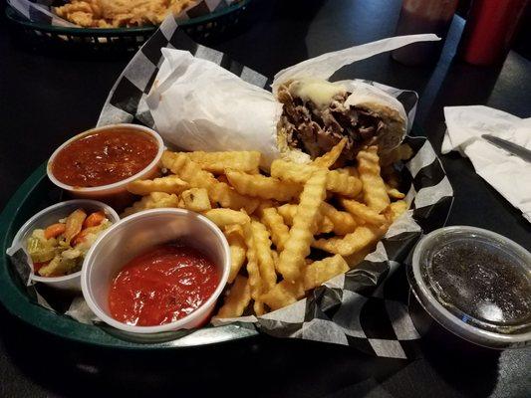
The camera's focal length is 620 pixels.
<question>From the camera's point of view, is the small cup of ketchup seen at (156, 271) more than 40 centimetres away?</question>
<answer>no</answer>
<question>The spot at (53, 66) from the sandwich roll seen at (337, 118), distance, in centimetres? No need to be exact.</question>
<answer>25 centimetres</answer>
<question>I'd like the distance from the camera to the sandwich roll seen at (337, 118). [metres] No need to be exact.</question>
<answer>0.33 metres</answer>
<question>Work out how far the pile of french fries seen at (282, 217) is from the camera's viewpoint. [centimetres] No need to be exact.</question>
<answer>30 centimetres</answer>
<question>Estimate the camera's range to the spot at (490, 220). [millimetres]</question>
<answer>335 millimetres</answer>
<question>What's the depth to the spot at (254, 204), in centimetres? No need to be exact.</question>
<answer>30 centimetres</answer>
